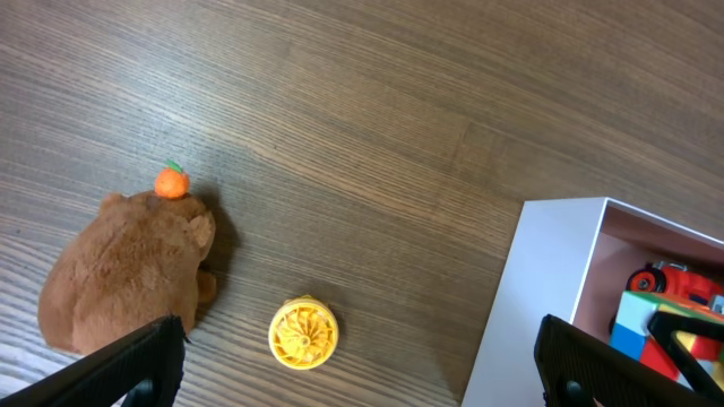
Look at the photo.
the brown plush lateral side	left
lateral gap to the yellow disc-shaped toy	44 mm left
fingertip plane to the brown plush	91 mm
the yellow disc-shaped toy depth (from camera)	269 mm
